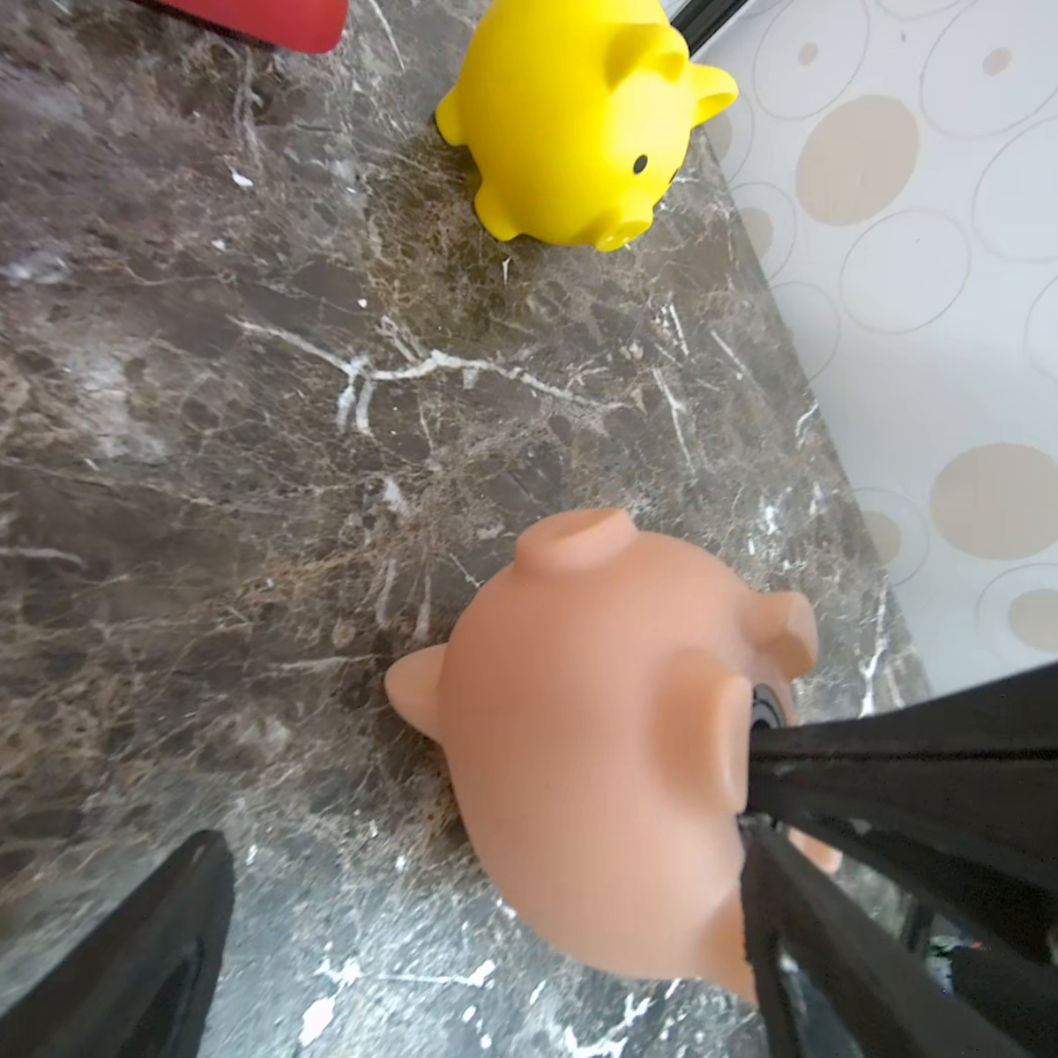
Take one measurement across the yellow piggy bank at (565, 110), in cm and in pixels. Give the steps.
Physical span ≈ 11.0 cm
Edges: (470, 47), (671, 181)
Apparent span = sqrt((671 - 470)^2 + (181 - 47)^2) = 242 px
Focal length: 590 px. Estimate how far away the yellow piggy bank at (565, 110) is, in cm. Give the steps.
Distance from the camera = focal length * physical span / apparent span = 590 * 11.0 / 242 = 26.8 cm
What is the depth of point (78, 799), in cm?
13.8
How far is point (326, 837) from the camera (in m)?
0.17
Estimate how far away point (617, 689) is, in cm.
13.9
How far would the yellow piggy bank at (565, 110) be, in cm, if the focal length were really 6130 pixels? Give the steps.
Distance from the camera = focal length * physical span / apparent span = 6130 * 11.0 / 242 = 278.6 cm
